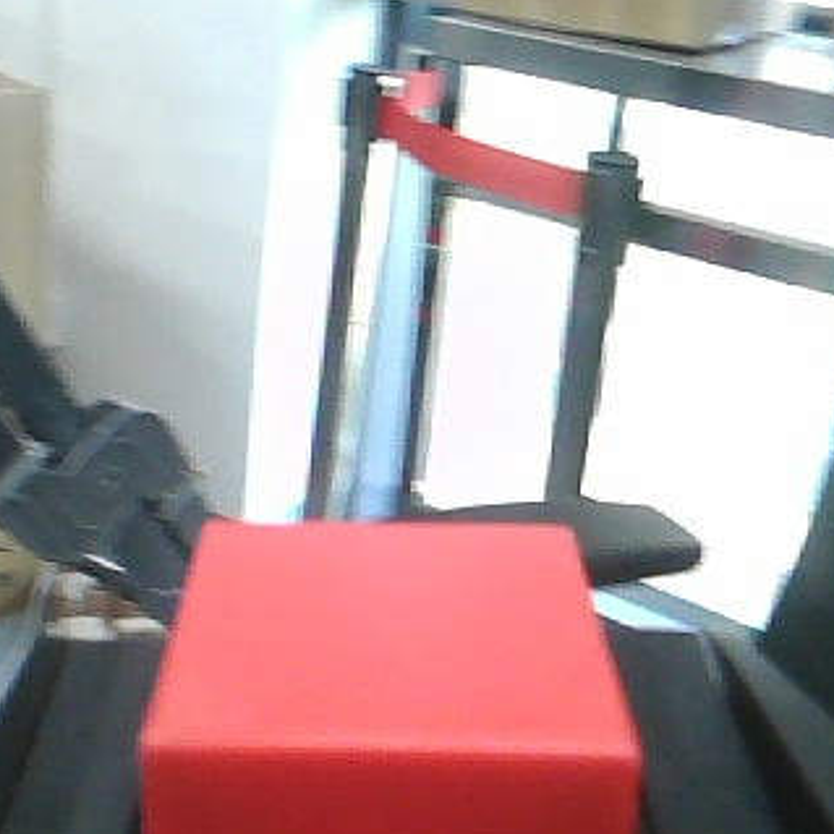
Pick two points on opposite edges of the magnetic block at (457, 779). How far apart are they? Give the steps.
Physical size ≈ 3.1 cm
Opposite edges: (142, 779), (641, 779)
Size in pixels = 641 - 142 = 499 px
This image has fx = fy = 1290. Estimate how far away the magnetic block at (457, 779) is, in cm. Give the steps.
Depth = focal length * physical size / size in pixels = 1290 * 3.1 / 499 = 8.0 cm
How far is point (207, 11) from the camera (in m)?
1.510
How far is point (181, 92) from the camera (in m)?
1.560
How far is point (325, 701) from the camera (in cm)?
8.3
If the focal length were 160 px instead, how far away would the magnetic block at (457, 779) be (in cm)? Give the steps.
Depth = focal length * physical size / size in pixels = 160 * 3.1 / 499 = 1.0 cm
